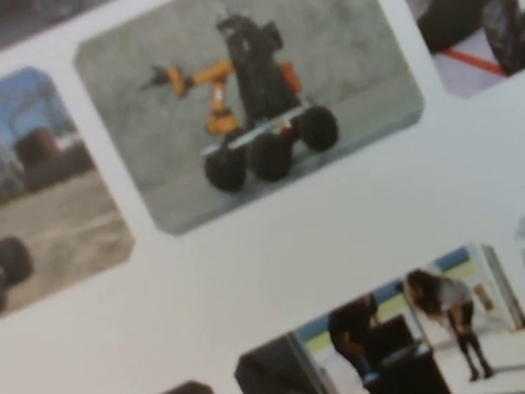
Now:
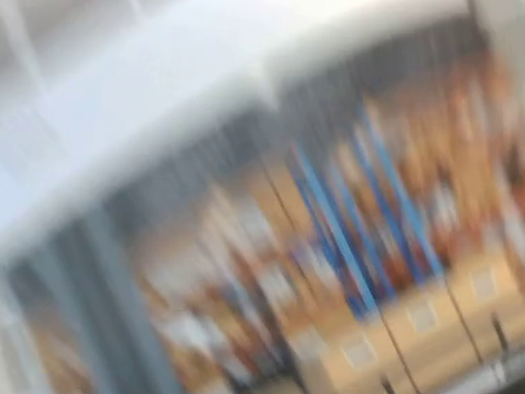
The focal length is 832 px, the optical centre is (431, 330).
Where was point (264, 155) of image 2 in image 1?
out of view
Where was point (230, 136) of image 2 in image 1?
out of view
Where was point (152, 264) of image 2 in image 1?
out of view
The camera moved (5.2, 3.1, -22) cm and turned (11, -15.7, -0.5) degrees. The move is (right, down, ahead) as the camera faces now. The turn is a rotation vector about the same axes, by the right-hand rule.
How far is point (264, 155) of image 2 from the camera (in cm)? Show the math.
In image 1: out of view, so can't triangulate
Depth ≈ 34.7 cm
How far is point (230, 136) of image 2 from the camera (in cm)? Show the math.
In image 1: out of view, so can't triangulate
Depth ≈ 35.0 cm
